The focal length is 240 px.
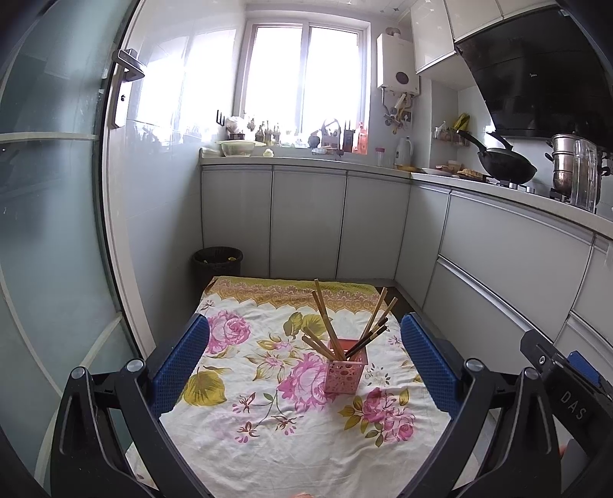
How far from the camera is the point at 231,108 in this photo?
1.59 metres

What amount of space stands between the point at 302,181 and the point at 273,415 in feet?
3.62

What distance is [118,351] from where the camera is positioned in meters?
0.36

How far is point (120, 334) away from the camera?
0.38 meters

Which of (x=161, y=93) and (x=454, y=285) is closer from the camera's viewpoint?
(x=161, y=93)

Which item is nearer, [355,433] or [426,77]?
[355,433]

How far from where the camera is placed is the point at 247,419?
0.34 m

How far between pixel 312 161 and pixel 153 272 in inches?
36.67

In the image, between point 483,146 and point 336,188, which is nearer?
point 483,146

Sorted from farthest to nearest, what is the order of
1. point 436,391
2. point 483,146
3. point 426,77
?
point 426,77 → point 483,146 → point 436,391

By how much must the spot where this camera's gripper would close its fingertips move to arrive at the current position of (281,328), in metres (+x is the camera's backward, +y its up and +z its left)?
(-0.494, -0.179, 0.070)

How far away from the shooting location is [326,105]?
5.501 feet

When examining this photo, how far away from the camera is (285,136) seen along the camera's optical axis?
66.60 inches

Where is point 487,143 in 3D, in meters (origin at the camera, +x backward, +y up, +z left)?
(-1.117, 0.720, -1.207)

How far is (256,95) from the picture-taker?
5.280ft

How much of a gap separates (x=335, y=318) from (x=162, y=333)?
659 mm

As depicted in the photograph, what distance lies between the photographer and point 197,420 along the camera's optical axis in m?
0.32

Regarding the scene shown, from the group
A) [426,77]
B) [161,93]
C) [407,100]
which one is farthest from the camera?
[407,100]

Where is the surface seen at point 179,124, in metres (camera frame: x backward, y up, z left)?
(-0.791, 0.535, 0.542)

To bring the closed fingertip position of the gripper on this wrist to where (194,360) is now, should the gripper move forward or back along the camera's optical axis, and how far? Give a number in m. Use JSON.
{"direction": "back", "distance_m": 0.040}

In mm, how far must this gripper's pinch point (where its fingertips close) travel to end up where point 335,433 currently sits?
360

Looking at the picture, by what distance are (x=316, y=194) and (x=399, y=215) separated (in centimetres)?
52.2

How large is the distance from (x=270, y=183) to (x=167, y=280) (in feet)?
2.35

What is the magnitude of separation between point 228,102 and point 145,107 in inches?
45.97

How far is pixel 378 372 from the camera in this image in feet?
1.58

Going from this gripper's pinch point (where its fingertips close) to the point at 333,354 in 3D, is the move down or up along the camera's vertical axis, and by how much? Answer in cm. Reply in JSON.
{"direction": "down", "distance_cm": 15.9}

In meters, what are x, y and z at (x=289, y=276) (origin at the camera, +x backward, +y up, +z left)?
(-1.413, -0.151, 0.103)
